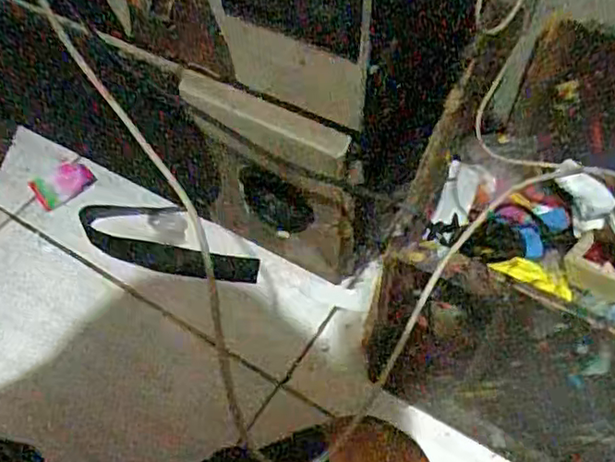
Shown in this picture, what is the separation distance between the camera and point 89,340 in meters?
0.687

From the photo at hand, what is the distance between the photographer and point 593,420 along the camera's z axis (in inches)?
18.94

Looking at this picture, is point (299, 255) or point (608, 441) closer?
point (608, 441)

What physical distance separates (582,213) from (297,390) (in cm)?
36.4

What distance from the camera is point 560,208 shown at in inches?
28.74

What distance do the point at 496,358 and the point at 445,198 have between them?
0.329 meters

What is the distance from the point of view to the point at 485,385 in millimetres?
522

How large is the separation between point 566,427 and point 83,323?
51.4 centimetres

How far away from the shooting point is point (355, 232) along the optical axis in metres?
0.636

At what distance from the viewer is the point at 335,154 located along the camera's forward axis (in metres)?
0.539

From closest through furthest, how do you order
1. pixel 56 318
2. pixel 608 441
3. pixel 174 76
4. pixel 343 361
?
pixel 608 441 < pixel 174 76 < pixel 343 361 < pixel 56 318

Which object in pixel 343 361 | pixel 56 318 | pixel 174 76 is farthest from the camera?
pixel 56 318

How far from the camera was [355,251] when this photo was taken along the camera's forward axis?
0.665 meters

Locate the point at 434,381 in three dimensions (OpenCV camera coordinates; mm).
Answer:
(114, 135, 553)

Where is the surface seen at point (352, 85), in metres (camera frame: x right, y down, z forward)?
(0.034, -0.111, 0.471)

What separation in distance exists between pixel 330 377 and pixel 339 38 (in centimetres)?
37.0

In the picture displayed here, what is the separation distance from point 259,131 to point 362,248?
182 mm

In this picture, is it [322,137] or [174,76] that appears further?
[174,76]

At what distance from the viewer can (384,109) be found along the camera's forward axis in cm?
50.9

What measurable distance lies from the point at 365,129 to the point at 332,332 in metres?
0.245

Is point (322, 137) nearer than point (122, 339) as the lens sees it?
Yes

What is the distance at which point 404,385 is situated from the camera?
58.5 cm

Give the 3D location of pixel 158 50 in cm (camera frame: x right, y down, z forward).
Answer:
(-14.2, -17.2, 58.5)
